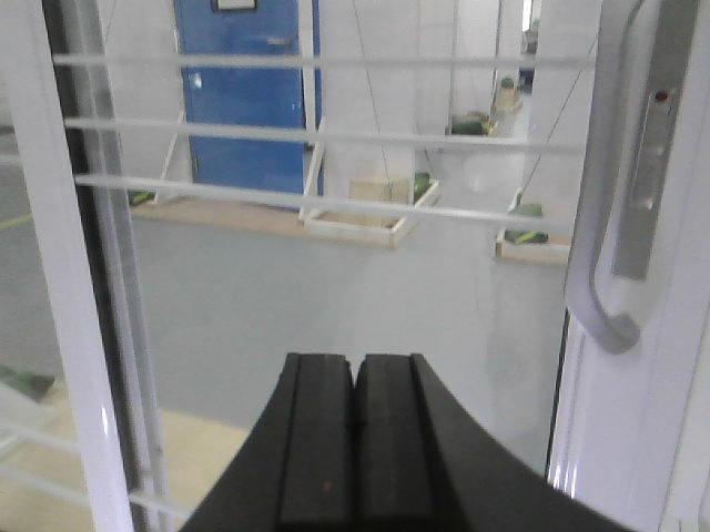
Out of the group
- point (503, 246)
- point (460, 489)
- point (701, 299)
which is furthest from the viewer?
point (503, 246)

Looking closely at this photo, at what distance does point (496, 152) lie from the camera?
484mm

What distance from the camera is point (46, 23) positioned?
0.61 m

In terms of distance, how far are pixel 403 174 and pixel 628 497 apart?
0.37 meters

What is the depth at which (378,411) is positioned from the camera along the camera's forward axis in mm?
94

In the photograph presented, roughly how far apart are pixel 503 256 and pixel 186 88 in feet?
1.22

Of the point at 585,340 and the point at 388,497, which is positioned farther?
the point at 585,340

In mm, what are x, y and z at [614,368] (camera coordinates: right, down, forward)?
(231, 107, 486)

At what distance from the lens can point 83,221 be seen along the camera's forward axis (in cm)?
68.8

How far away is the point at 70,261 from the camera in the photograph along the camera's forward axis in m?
0.72

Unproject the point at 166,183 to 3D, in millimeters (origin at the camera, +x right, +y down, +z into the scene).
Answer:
(-212, -73, 634)

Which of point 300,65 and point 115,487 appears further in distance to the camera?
point 115,487

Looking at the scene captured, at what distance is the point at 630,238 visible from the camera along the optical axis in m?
0.44

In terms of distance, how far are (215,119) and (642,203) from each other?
0.42 meters

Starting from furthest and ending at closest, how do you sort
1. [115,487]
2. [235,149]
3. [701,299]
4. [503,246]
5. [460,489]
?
[115,487]
[235,149]
[503,246]
[701,299]
[460,489]

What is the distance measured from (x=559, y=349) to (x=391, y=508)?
19.50 inches

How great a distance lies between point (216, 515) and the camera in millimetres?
68

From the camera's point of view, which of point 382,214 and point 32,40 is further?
point 32,40

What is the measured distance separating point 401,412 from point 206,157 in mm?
556

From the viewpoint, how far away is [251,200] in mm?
600

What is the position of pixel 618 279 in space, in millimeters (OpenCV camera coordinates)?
(221, 27, 456)

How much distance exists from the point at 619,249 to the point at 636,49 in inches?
6.07

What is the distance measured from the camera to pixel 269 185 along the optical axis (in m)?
0.58
